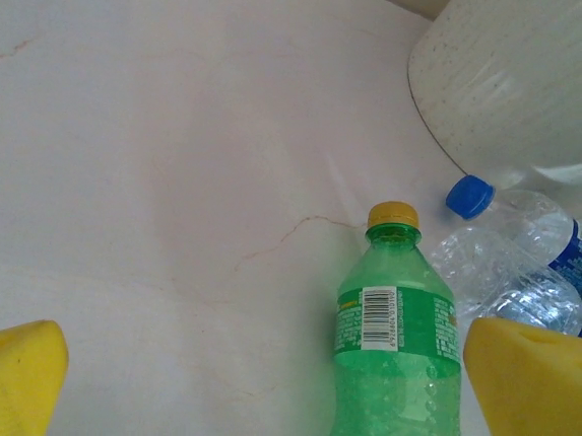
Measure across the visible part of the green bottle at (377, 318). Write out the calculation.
Real span ≈ 5.7 cm
Opposite edges: (337, 318), (454, 320)
Span in the image = √((454 - 337)² + (320 - 318)²) = 117 px
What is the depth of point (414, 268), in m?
0.209
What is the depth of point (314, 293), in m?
0.240
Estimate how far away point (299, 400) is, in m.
0.208
